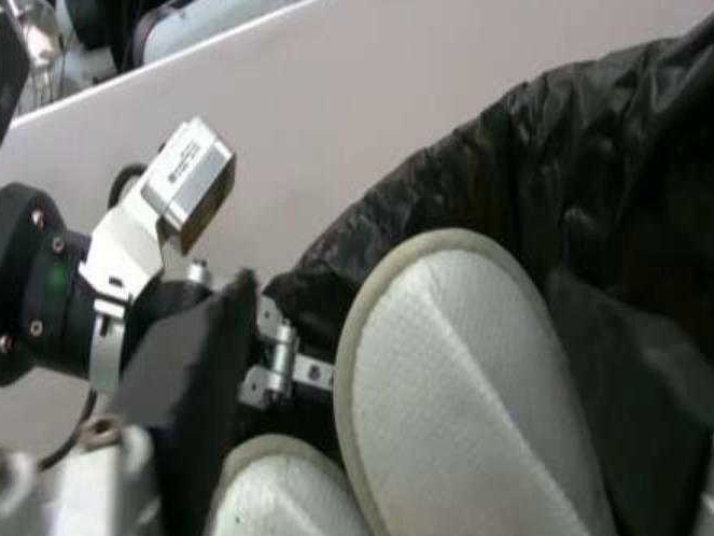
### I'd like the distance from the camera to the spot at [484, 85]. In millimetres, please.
891 mm.

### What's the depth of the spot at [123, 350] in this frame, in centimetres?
22 cm.

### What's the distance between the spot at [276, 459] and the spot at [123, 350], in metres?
0.07 m.

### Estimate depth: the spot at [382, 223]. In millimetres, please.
253 mm.

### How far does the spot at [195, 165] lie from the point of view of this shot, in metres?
0.25 m.

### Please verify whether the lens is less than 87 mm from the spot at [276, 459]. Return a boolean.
False

